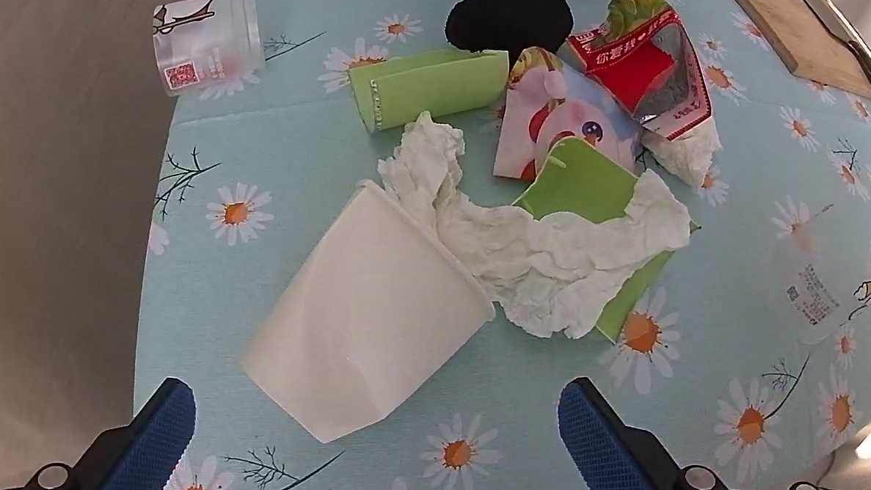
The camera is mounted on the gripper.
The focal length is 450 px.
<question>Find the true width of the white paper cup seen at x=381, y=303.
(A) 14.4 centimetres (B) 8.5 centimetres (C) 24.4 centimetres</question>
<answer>(B) 8.5 centimetres</answer>
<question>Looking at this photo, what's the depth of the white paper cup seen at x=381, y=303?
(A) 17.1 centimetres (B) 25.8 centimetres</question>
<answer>(A) 17.1 centimetres</answer>
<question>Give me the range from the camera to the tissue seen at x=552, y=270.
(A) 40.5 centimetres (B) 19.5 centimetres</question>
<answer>(B) 19.5 centimetres</answer>
